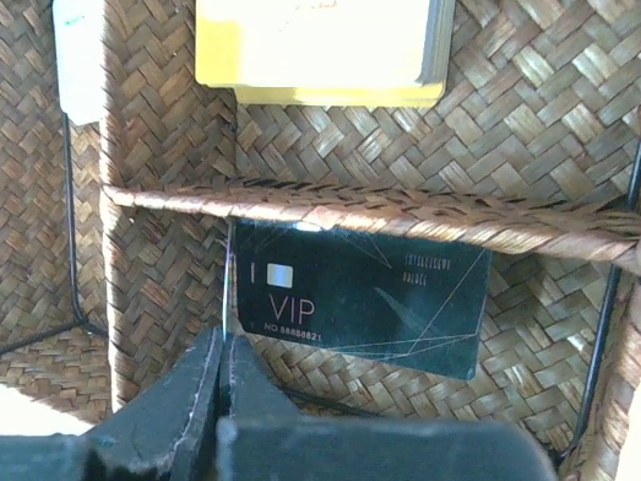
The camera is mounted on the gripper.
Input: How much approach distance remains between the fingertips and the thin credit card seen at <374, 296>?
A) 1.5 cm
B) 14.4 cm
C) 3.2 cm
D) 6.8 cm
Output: C
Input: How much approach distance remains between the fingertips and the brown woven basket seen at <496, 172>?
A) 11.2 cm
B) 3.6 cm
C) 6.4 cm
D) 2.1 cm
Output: C
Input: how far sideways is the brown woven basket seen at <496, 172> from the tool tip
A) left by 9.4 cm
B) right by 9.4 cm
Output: B
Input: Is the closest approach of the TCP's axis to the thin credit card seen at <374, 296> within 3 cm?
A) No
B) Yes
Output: A
